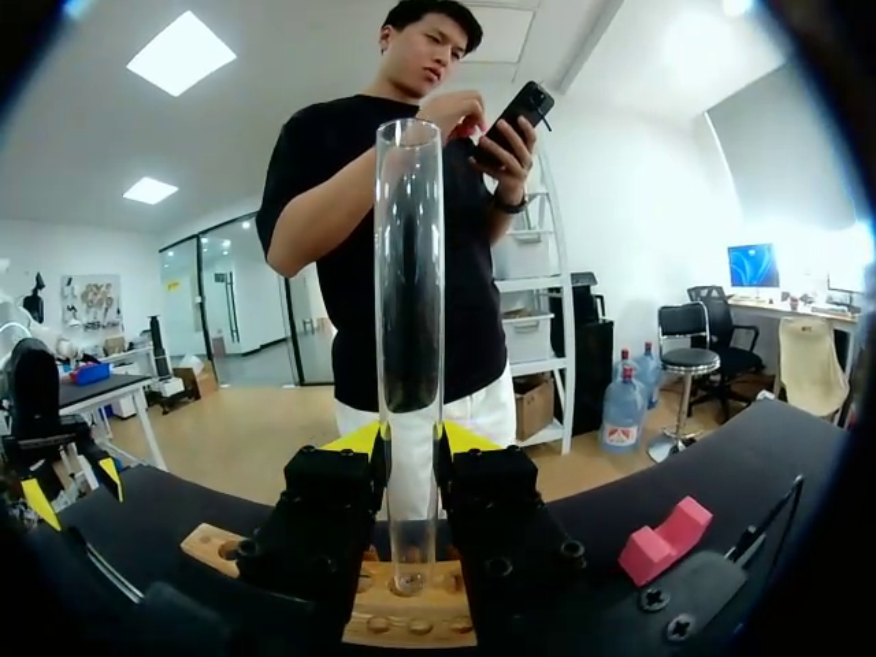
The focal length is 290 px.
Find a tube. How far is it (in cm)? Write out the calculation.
Position in the image: (408, 195)
Edges: (378, 357), (443, 356)
Size in pixels = √((443 − 378)² + (357 − 356)²) = 65 px
Real size ≈ 2.1 cm
Depth = focal length × real size ÷ size in pixels = 290 × 2.1 ÷ 65 = 9.4 cm
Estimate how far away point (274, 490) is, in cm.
131.1
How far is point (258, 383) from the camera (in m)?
3.415
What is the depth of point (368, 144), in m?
0.415
